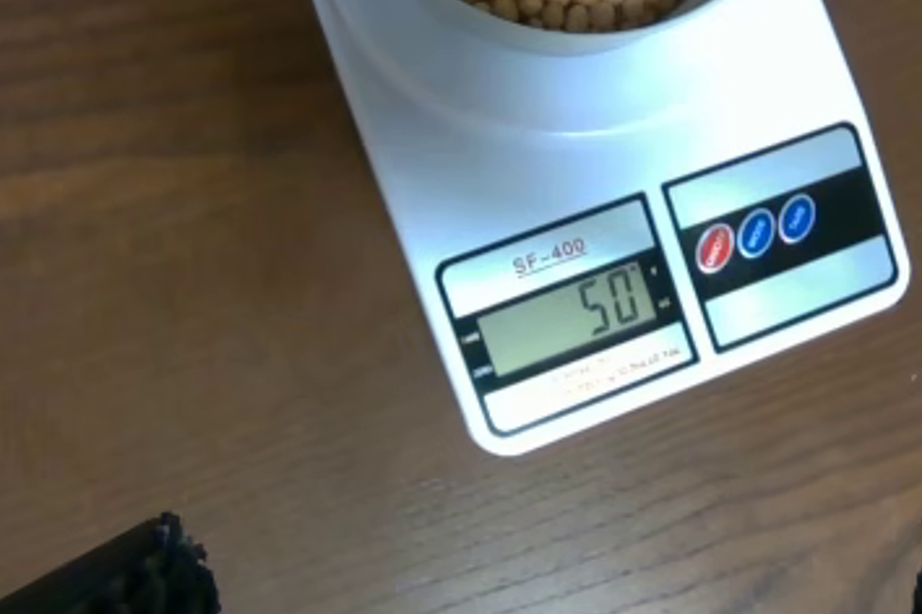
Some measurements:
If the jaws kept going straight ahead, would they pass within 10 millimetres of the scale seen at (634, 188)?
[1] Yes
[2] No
2
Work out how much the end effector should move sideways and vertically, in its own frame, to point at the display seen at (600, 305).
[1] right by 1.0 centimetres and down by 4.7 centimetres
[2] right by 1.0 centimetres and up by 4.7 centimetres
1
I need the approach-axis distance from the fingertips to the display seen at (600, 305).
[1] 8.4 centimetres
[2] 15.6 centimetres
2
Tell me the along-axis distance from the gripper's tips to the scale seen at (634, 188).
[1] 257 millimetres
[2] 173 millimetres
2
